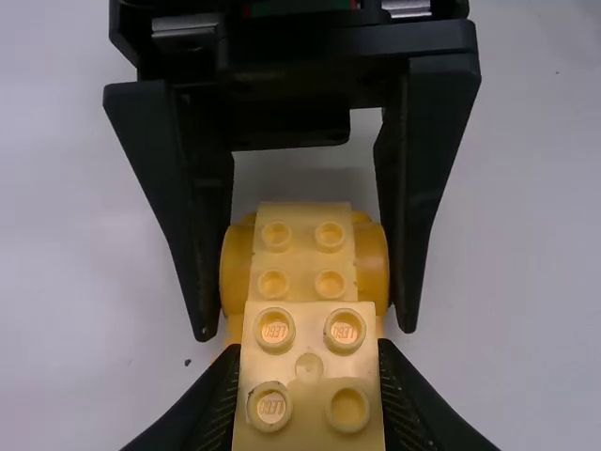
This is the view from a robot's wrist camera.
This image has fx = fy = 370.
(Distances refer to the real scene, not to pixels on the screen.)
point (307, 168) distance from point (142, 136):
0.092 m
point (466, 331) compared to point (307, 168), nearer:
point (466, 331)
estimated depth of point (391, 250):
0.114 m
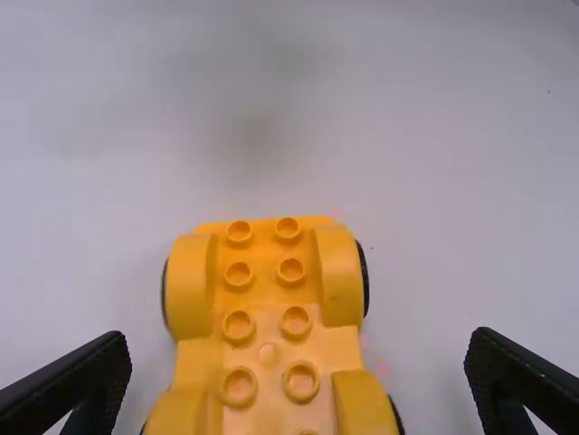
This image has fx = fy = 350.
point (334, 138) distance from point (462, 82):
0.100 m
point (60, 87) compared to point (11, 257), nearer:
point (11, 257)
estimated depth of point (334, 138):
0.183 m
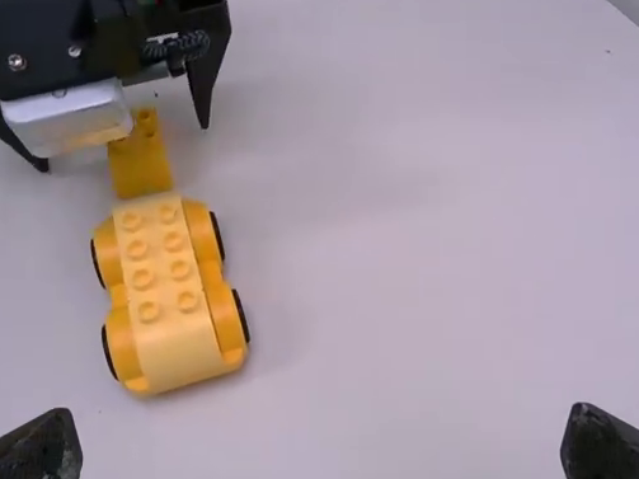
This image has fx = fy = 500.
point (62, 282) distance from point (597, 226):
0.301 m
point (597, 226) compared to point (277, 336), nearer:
point (277, 336)
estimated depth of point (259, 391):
0.227 m
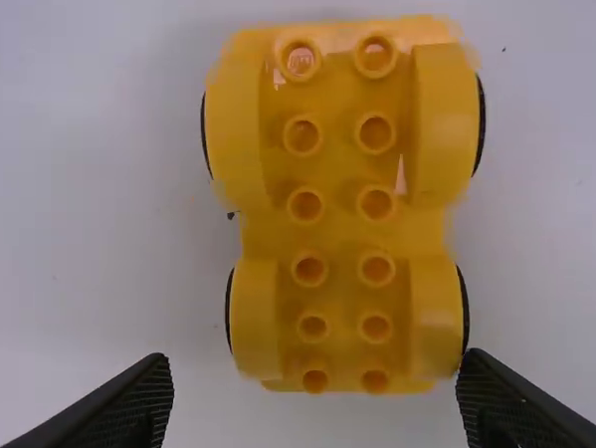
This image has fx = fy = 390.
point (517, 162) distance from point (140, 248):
0.114 m
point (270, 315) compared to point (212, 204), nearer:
point (270, 315)
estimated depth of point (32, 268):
0.128 m
